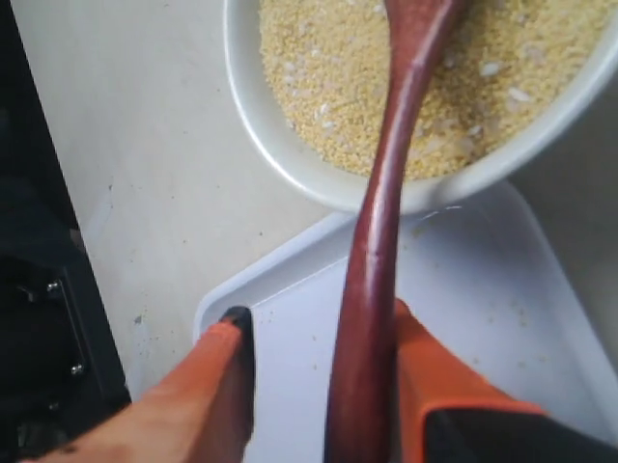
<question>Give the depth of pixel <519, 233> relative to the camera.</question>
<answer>14.7 centimeters.</answer>
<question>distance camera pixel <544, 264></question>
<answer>14.3 centimeters.</answer>
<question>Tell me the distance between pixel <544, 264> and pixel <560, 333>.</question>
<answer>2.0 centimeters.</answer>
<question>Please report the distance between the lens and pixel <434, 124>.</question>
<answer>12.3 centimeters.</answer>
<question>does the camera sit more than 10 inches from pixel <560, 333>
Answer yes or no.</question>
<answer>No.</answer>
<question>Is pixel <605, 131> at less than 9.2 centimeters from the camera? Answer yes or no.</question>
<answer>No.</answer>
